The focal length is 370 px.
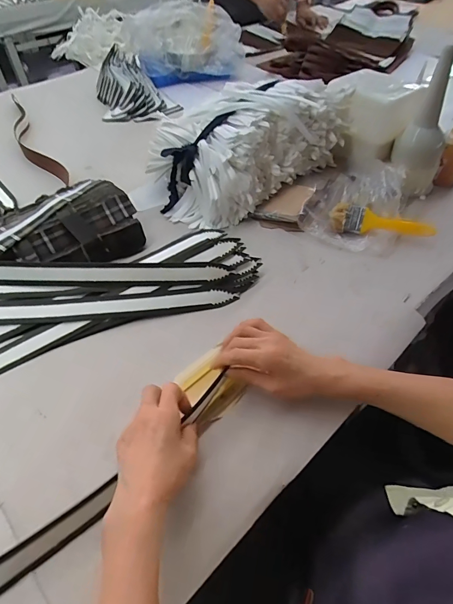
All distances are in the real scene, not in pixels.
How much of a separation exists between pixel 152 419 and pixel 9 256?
1.256 feet

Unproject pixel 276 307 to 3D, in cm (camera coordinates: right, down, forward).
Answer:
(8.0, 0.9, 58.9)

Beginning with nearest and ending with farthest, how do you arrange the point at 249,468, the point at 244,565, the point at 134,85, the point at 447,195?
the point at 249,468 → the point at 244,565 → the point at 447,195 → the point at 134,85

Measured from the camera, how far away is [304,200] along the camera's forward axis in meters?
0.693

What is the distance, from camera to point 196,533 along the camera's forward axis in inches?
14.99

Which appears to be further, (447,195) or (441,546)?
(447,195)

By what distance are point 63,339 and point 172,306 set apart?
16.2cm

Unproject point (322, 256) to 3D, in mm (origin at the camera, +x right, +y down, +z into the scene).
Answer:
(168, -79, 648)

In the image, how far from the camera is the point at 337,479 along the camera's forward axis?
54.6 cm

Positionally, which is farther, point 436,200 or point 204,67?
point 204,67

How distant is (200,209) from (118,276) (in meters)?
0.235

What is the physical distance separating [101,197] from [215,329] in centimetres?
32.3

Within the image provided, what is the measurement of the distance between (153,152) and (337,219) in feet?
1.271

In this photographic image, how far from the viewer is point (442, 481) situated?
0.533 meters

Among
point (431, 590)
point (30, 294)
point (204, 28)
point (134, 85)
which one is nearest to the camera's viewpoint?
point (431, 590)

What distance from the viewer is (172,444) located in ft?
1.165

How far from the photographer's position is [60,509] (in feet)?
1.291

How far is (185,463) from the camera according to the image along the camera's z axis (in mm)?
355

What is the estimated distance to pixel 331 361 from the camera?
0.447 metres

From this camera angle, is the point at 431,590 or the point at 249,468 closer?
the point at 431,590

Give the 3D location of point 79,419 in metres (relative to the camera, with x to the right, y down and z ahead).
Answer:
(-0.186, 0.148, 0.472)

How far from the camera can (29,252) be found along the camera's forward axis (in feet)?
1.950

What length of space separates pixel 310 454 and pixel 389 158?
624mm
